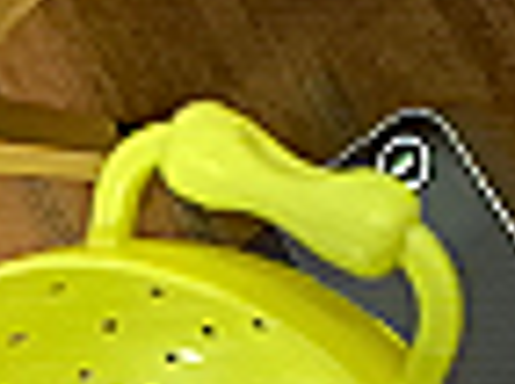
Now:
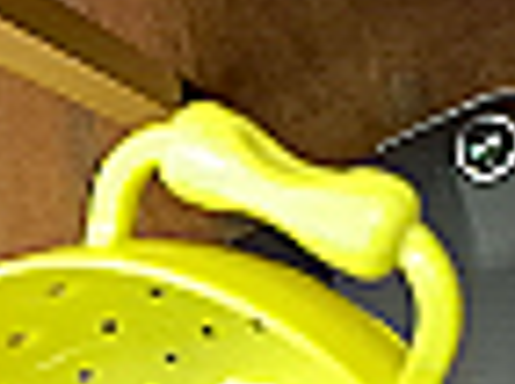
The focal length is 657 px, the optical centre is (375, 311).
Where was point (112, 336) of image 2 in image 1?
moved
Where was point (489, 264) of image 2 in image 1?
hidden
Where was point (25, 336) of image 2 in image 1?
moved
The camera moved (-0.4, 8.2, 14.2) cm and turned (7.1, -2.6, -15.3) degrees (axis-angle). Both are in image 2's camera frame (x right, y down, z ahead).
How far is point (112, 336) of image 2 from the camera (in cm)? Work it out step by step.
Match in image 1: it moved, so can't triangulate
Depth ≈ 15.0 cm
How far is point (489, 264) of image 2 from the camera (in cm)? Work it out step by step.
Match in image 1: hidden, so can't triangulate
Depth ≈ 51.7 cm
